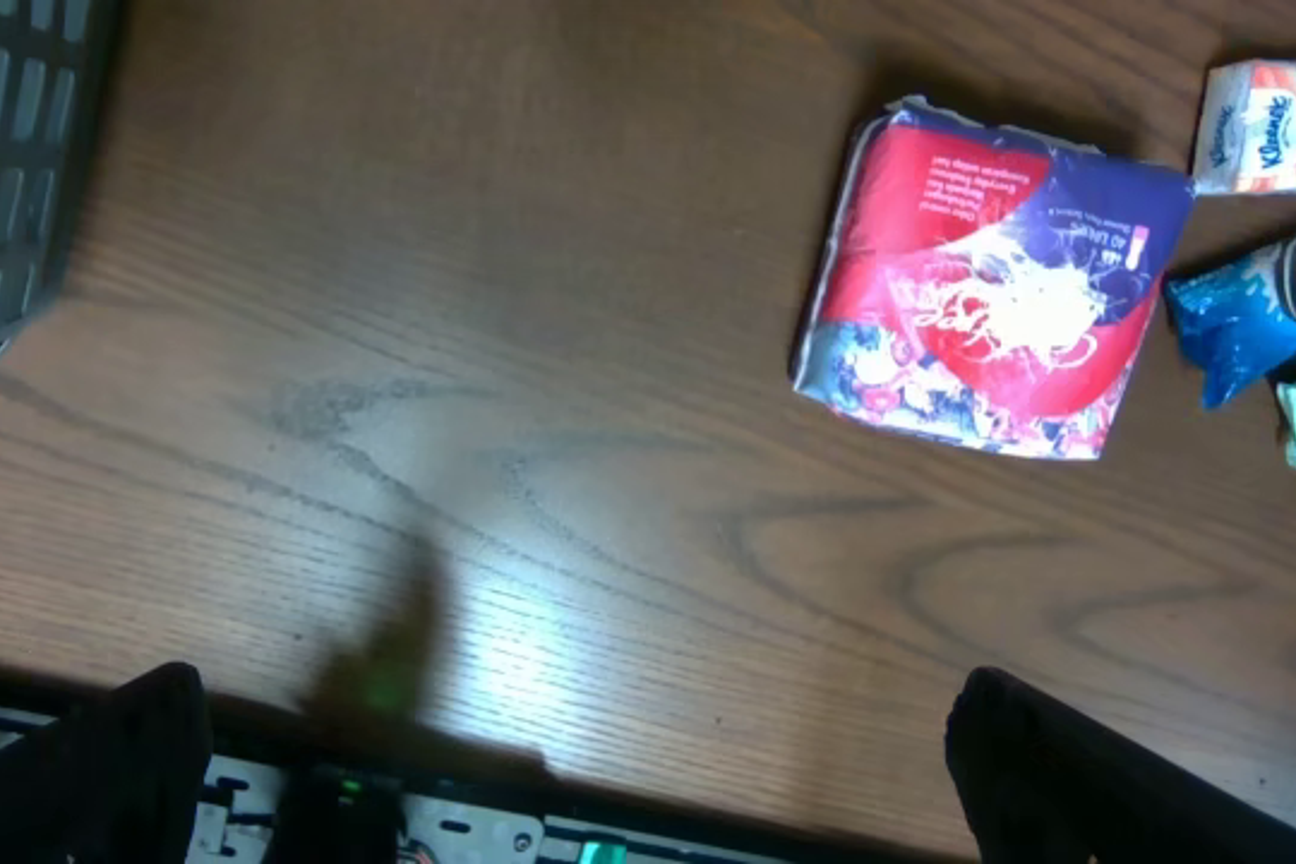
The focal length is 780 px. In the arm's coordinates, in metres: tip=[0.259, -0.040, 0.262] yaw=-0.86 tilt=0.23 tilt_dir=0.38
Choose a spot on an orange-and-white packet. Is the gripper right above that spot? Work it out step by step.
Orange-and-white packet: at (1266, 152)
Going straight down, the gripper lands at: (527, 366)
Error right in the image: about 0.307 m
Error up in the image: about 0.097 m
Image right, in the arm's axes = (cos(yaw), sin(yaw)) = (cos(-0.86), sin(-0.86)) = (0.652, -0.758)
Image up, in the arm's axes = (-sin(yaw), cos(yaw)) = (0.758, 0.652)
Move = error right * image right + error up * image up = 0.307 * (0.652, -0.758) + 0.097 * (0.758, 0.652) = (0.274, -0.169) m
New position = tip + move = (0.259, -0.040) + (0.274, -0.169) = (0.533, -0.209) m
Length of the move = sqrt(0.274^2 + (-0.169)^2) = 0.322 m
Lined up (within 0.02 m)? 0.322 >= 0.02, so no
